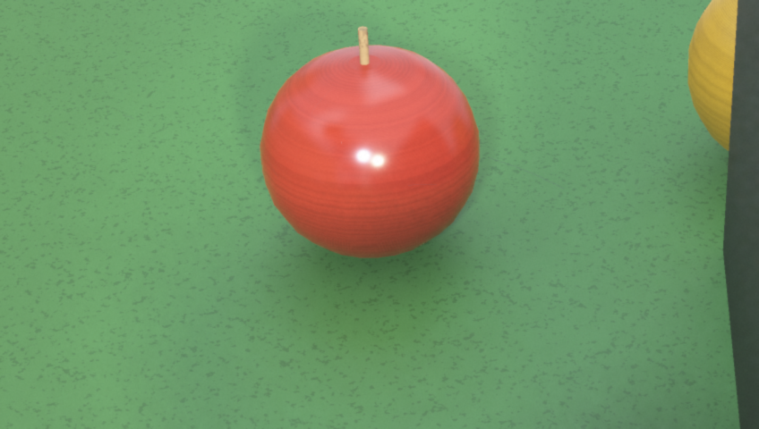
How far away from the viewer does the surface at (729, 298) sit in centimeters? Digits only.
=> 50.0
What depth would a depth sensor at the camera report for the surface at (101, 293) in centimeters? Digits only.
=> 52.4
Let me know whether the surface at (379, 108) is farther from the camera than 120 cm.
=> no
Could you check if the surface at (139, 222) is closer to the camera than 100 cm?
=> yes
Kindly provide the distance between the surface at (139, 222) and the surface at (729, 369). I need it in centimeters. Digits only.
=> 17.5
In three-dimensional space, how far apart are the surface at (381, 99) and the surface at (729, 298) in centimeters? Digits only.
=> 10.4
